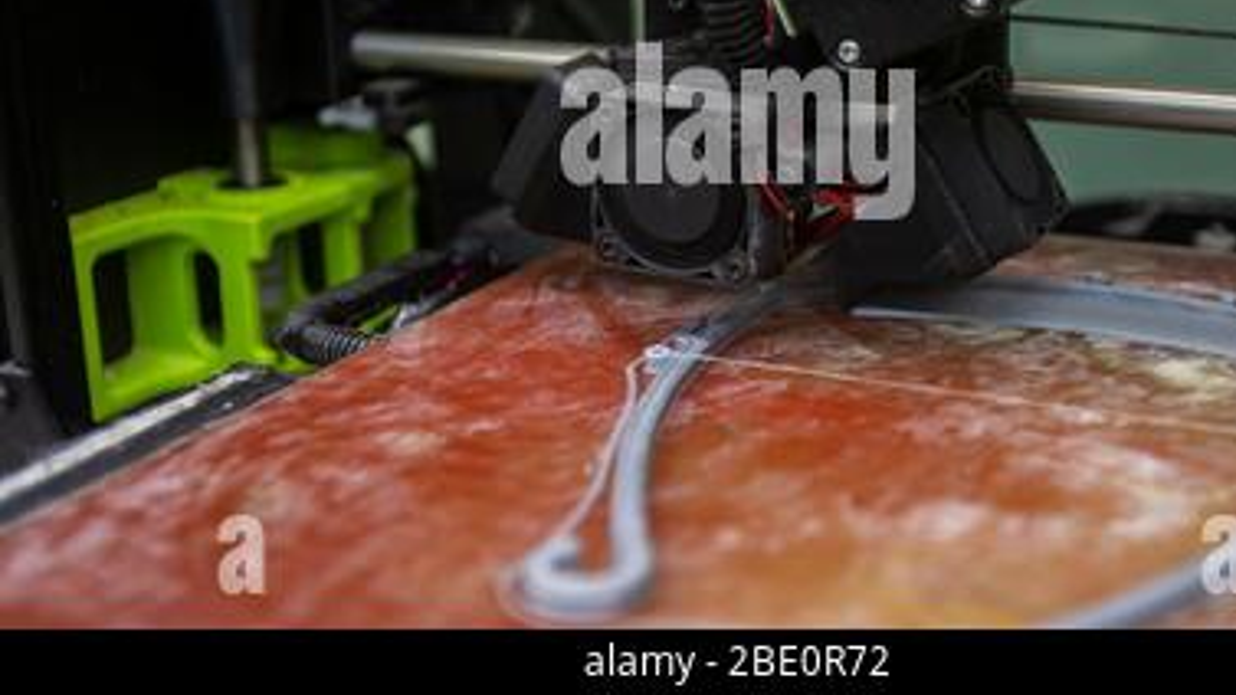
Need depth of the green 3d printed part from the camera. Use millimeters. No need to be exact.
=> 511
